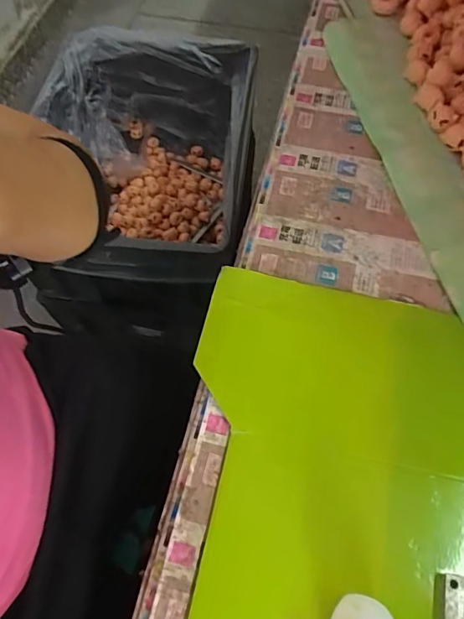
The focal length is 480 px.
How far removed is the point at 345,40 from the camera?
0.618 meters

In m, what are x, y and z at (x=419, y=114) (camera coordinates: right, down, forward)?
(0.206, -0.214, 0.523)

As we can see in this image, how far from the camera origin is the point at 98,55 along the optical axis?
1.033m

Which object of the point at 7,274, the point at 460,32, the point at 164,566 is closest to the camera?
the point at 7,274

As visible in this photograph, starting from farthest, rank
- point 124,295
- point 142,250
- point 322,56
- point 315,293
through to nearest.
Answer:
point 124,295 → point 142,250 → point 322,56 → point 315,293

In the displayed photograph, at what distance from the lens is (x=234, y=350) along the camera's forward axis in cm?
41.3

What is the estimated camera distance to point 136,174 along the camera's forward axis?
42.22 inches

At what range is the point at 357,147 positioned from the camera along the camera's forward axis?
0.525 metres

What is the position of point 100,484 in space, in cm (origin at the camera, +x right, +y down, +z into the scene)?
(-15.0, 19.8, 54.0)

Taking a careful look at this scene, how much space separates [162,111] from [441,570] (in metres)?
1.131

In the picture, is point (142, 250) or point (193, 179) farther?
point (193, 179)

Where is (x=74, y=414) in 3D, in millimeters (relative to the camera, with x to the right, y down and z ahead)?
(-180, 120, 543)

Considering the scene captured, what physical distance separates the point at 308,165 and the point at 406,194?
0.106 m

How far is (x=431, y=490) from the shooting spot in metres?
0.356

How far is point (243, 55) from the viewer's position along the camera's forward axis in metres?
1.055

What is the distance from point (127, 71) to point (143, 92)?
0.206 ft

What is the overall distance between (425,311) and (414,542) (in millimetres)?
191

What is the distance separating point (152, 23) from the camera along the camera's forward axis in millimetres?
2016

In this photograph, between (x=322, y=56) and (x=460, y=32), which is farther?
(x=322, y=56)

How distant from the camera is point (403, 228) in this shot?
47.2cm

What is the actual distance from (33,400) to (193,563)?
20.9 cm

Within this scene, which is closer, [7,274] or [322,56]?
[7,274]

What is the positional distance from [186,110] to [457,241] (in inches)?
35.66
